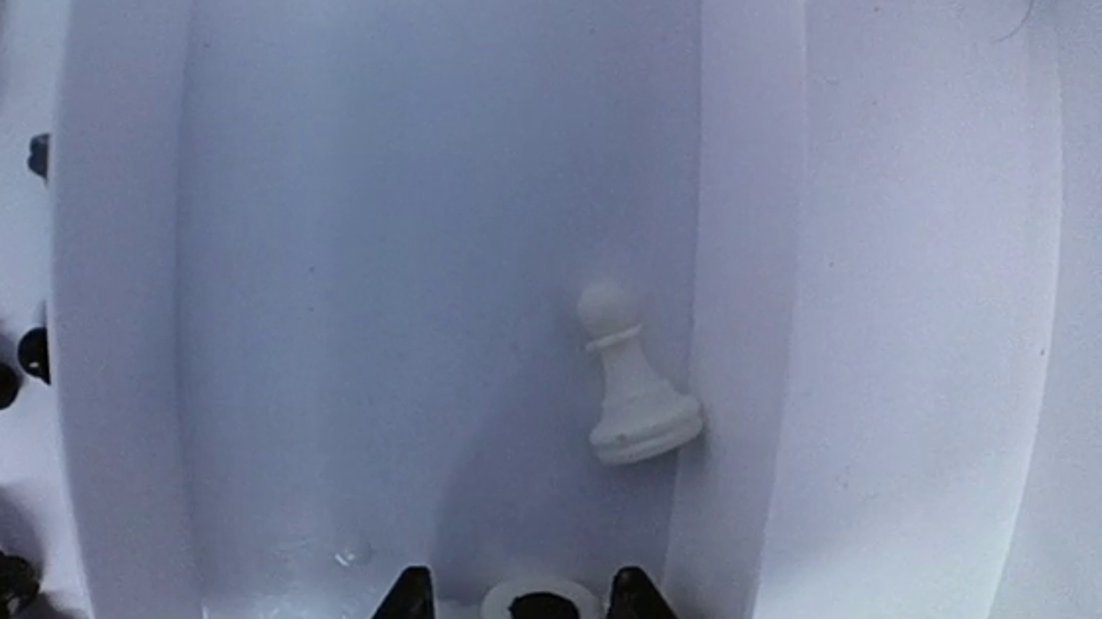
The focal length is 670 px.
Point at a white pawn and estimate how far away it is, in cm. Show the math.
Position in the image: (649, 420)
Opposite edges: (635, 301), (649, 458)
Span in the image = sqrt((649 - 635)^2 + (458 - 301)^2) = 158 px
True span: about 2.2 cm
Depth = focal length * true span / span in the image = 670 * 2.2 / 158 = 9.3 cm
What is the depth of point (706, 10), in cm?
9.3
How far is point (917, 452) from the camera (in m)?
0.10
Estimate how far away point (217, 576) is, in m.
0.10
